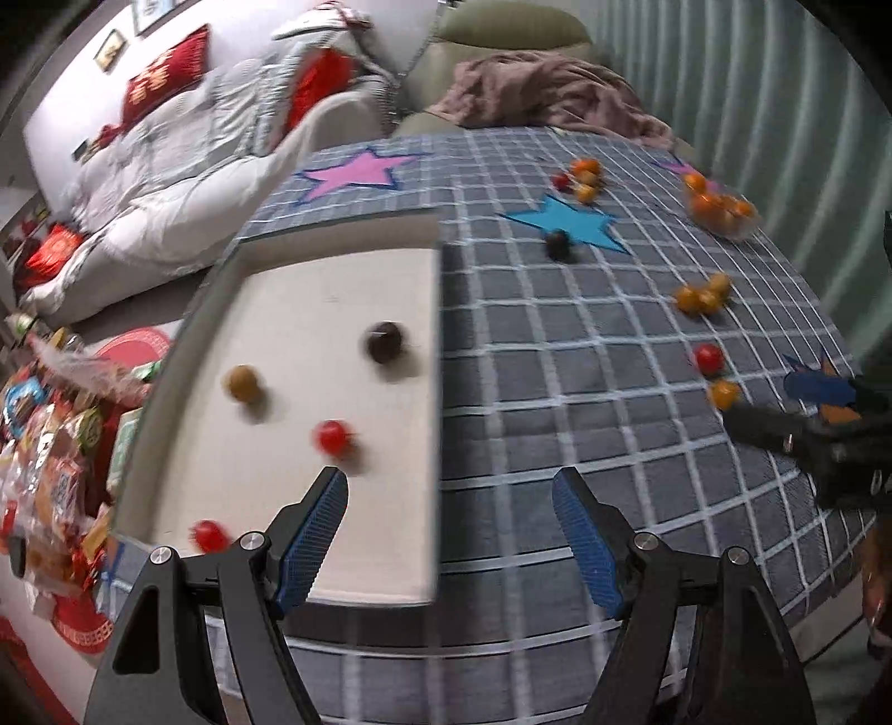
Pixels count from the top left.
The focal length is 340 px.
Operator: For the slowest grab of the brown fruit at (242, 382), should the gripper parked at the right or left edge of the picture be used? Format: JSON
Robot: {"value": "right"}
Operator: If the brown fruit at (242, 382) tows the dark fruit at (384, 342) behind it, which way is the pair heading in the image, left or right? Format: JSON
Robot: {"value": "left"}
